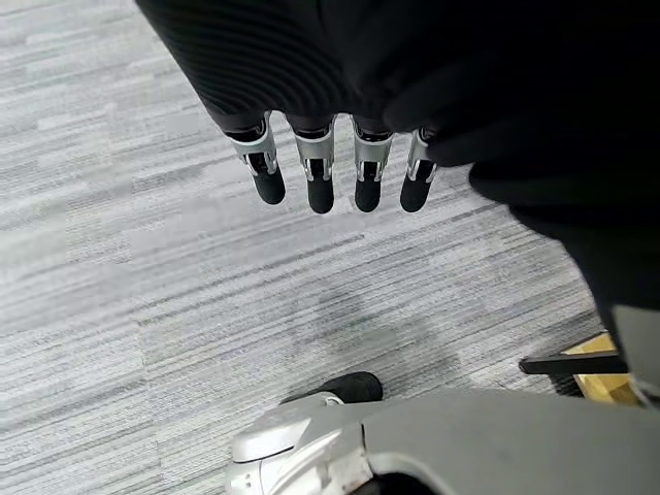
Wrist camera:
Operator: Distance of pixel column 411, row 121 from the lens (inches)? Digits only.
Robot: 2.7
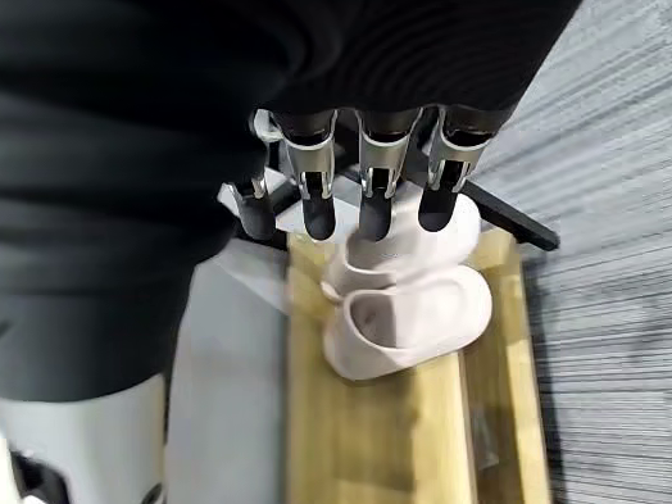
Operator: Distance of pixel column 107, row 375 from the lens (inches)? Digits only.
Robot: 2.5
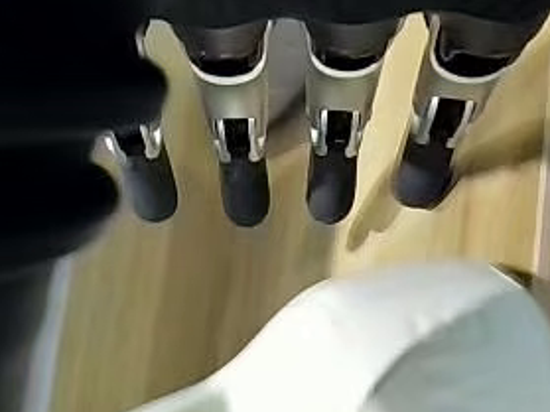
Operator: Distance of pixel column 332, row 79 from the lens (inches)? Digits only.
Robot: 5.5
